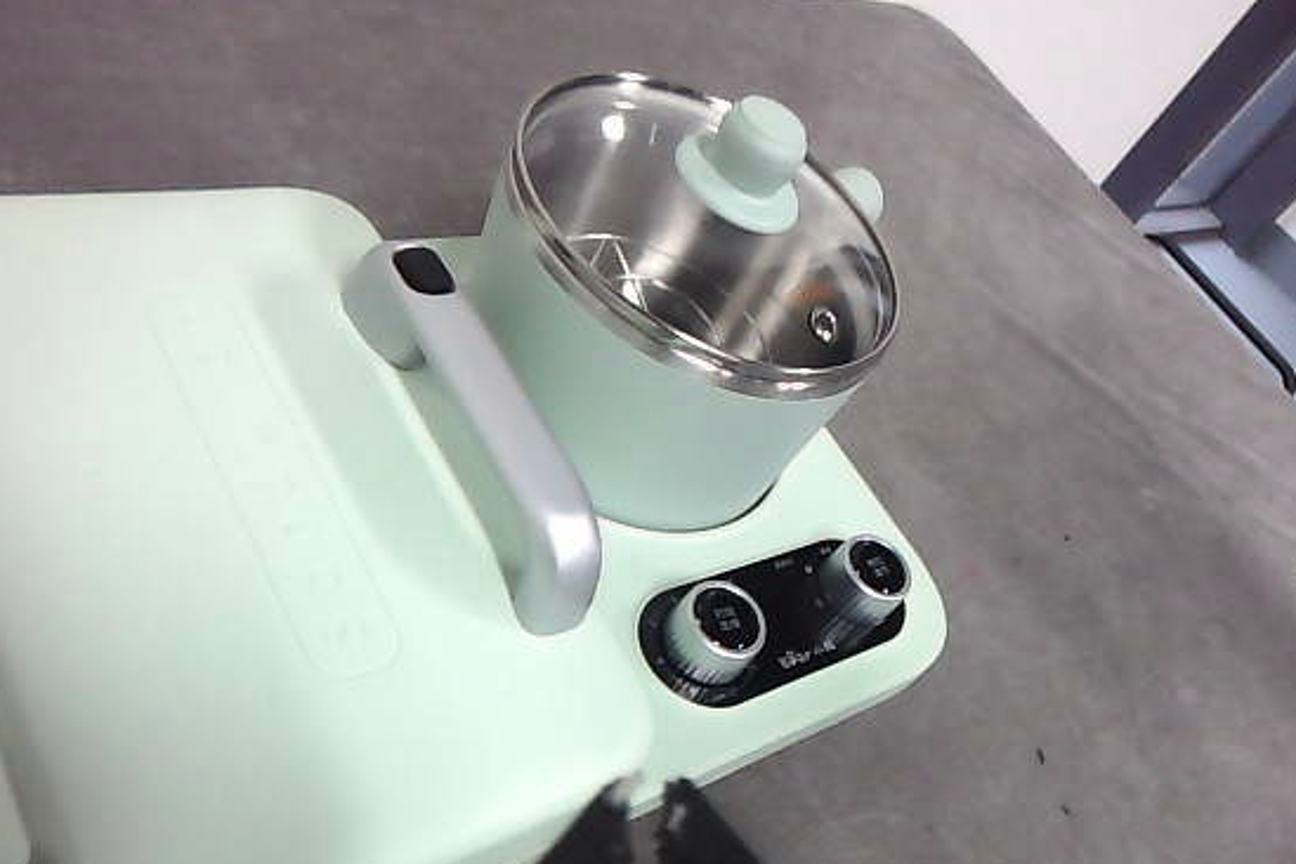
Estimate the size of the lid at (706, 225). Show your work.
Physical span ≈ 15.4 cm
Endpoints: (514, 140), (896, 310)
Span in the image = √((896 - 514)² + (310 - 140)²) = 418 px
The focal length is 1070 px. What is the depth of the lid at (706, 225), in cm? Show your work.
Distance from the camera = focal length × physical span / span in the image = 1070 × 15.4 / 418 = 39.4 cm
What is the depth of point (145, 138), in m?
0.501
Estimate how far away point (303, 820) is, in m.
0.267
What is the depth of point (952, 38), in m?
1.013
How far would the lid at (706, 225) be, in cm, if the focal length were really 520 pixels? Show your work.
Distance from the camera = focal length × physical span / span in the image = 520 × 15.4 / 418 = 19.2 cm
